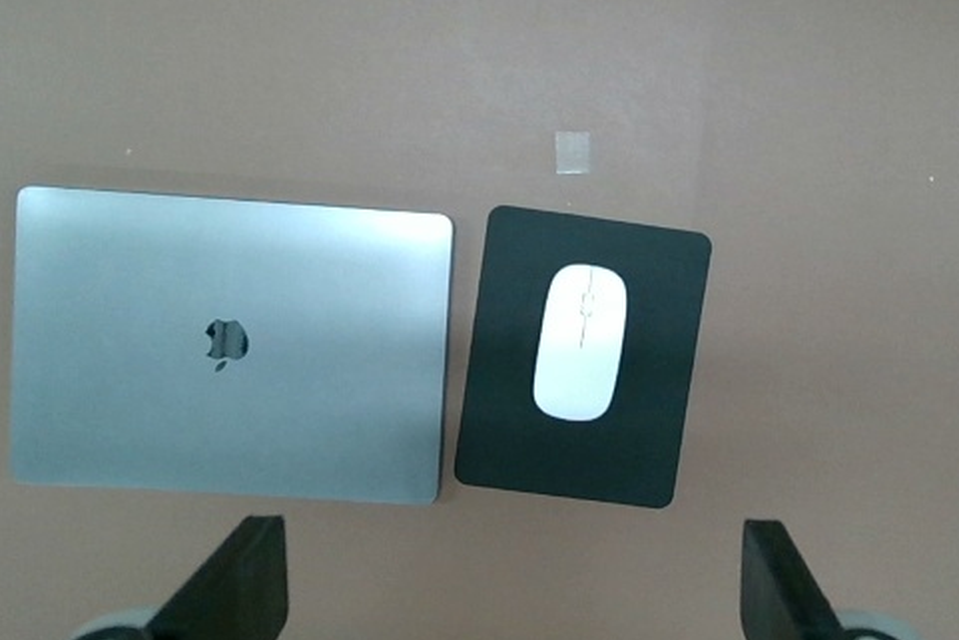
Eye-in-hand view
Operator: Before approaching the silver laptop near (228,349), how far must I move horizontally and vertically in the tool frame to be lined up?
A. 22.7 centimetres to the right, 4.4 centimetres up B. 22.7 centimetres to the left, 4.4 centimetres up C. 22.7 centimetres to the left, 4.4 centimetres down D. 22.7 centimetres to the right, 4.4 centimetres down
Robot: C.
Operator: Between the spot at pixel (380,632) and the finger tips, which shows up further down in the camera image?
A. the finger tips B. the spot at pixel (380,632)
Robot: B.
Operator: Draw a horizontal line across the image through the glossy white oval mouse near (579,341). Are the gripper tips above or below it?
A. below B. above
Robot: A.
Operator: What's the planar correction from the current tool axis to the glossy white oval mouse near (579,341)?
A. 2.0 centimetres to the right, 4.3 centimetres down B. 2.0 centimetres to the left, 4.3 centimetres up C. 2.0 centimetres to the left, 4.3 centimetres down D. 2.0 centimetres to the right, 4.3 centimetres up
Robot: A.
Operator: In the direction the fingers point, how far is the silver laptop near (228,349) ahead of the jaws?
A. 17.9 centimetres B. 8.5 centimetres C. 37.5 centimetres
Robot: C.
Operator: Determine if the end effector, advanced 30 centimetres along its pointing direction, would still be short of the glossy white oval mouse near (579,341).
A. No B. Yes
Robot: B.
